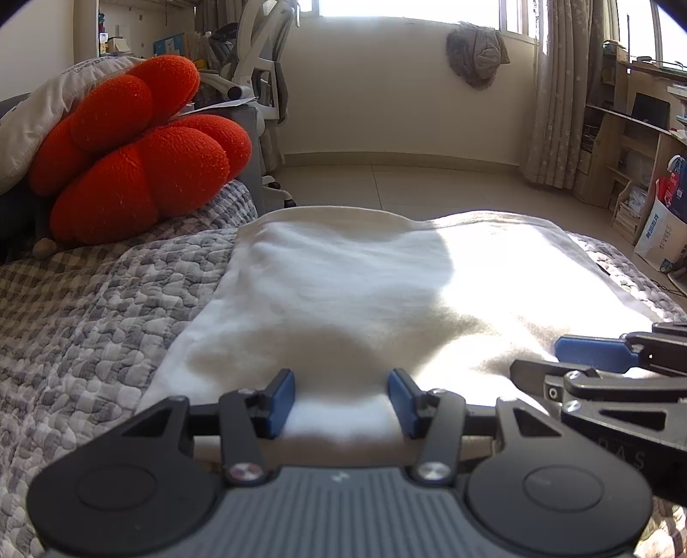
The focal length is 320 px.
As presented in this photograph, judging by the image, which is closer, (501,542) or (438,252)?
(501,542)

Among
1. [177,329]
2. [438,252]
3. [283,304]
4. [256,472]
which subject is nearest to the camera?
[256,472]

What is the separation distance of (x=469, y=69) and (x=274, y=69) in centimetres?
135.2

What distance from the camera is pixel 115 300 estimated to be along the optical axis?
0.24 meters

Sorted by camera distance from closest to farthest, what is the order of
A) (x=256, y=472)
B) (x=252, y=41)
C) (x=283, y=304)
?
(x=256, y=472) < (x=283, y=304) < (x=252, y=41)

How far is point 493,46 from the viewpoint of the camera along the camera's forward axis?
1389mm

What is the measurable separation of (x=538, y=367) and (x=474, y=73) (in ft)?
7.35

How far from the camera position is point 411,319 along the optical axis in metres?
0.18

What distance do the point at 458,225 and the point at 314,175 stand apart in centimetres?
171.8

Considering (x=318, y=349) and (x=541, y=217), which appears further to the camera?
(x=541, y=217)

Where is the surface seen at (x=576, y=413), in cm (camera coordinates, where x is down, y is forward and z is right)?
(3.8, 8.3, 8.1)

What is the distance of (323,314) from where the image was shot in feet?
0.61

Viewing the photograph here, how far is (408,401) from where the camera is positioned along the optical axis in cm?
11.6

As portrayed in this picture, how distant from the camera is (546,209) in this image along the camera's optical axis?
1.54 metres

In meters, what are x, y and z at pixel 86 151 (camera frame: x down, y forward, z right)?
(-0.215, 0.313, -0.362)

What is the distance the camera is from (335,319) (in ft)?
0.60

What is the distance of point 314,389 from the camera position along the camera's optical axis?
0.16 metres

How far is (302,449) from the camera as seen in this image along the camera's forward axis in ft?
0.42

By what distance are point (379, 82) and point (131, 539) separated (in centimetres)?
224.1

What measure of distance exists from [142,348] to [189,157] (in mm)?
271

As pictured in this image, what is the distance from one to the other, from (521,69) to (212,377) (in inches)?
98.31

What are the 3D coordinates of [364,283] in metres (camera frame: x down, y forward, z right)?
(-0.012, 0.214, 0.017)

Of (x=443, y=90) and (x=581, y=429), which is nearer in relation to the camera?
(x=581, y=429)
